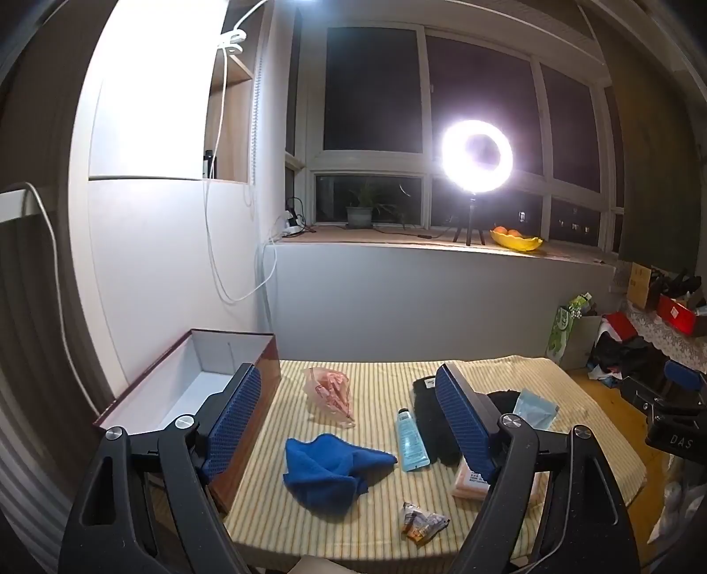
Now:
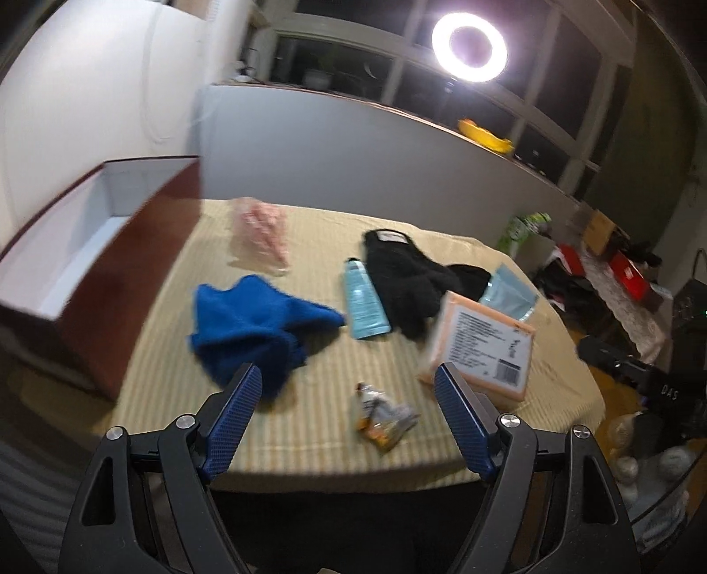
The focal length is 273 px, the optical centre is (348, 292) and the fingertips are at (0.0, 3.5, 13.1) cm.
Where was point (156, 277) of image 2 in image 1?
[252, 432]
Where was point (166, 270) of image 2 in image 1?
[259, 425]
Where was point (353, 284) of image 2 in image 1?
[403, 431]
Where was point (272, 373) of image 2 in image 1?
[343, 498]
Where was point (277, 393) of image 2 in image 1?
[347, 511]
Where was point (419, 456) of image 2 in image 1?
[448, 547]
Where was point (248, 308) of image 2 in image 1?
[325, 459]
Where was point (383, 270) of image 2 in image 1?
[427, 414]
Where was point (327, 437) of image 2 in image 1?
[380, 537]
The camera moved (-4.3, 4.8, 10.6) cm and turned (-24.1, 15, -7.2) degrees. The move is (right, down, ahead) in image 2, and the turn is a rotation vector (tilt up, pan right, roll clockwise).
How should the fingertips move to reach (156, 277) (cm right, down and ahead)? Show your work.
In image 1: (252, 432)
Lens distortion: too large to triangulate
Depth by eye ~ 22.9 cm
Right of the camera ~ -19.8 cm
Down from the camera ~ -1.5 cm
Offset = (right, down, depth) - fingertips = (-19.8, -1.5, 22.9) - (0.0, 3.5, 13.1) = (-19.8, -5.0, 9.8) cm
Between the fingers? no
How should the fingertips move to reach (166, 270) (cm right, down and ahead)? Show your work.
In image 1: (259, 425)
Lens distortion: too large to triangulate
Depth by eye ~ 25.4 cm
Right of the camera ~ -20.3 cm
Down from the camera ~ -2.4 cm
Offset = (right, down, depth) - fingertips = (-20.3, -2.4, 25.4) - (0.0, 3.5, 13.1) = (-20.3, -5.9, 12.3) cm
Between the fingers? no
